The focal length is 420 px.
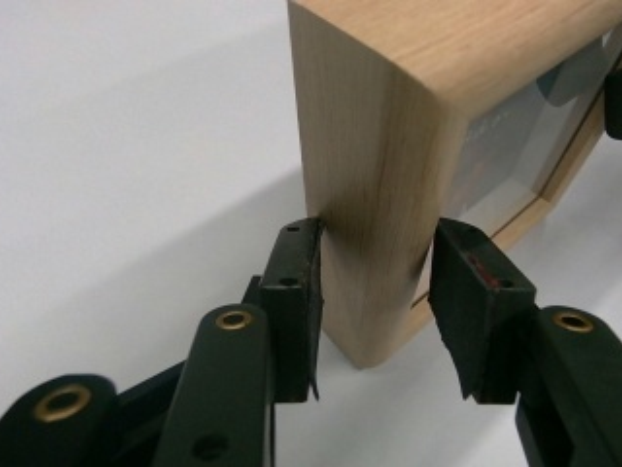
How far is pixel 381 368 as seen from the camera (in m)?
0.16

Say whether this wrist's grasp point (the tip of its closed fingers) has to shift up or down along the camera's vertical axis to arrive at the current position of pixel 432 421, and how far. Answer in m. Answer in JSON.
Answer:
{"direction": "down", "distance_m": 0.059}

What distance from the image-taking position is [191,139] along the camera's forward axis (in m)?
0.21

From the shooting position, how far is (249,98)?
0.22 m

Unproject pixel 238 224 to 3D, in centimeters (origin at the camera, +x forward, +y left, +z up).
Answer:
(18.4, 3.1, 0.4)

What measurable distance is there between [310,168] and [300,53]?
26 mm

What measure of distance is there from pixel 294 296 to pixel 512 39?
0.05 metres

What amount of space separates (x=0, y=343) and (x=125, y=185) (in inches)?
2.97

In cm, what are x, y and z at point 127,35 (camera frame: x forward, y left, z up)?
(24.4, 10.3, 11.2)

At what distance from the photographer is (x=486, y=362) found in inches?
2.73

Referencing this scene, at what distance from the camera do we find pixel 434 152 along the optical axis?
2.61 inches

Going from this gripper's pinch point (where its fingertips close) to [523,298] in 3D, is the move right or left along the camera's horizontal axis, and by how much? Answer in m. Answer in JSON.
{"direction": "right", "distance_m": 0.018}

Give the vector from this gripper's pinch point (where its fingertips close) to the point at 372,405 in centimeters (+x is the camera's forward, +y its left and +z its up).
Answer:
(3.6, -0.5, -5.4)

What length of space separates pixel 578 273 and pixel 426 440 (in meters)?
0.10

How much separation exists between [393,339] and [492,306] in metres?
0.07

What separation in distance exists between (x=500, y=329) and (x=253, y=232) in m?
0.13

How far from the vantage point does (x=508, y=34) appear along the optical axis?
0.206 feet

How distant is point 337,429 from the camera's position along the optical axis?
14.5cm

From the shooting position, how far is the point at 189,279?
6.70 inches

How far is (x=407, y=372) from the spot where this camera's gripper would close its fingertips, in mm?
65

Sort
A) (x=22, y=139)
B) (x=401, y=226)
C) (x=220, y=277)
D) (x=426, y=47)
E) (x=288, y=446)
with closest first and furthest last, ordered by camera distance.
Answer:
1. (x=426, y=47)
2. (x=401, y=226)
3. (x=288, y=446)
4. (x=220, y=277)
5. (x=22, y=139)

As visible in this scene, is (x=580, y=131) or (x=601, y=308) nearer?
(x=580, y=131)

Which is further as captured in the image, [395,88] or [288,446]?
[288,446]

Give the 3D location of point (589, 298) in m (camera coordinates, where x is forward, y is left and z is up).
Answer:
(0.174, -0.121, -0.028)

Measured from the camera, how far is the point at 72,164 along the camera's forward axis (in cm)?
19.6

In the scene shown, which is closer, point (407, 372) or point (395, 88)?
point (395, 88)

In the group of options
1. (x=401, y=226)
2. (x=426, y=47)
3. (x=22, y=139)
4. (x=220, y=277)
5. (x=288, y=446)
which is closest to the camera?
(x=426, y=47)
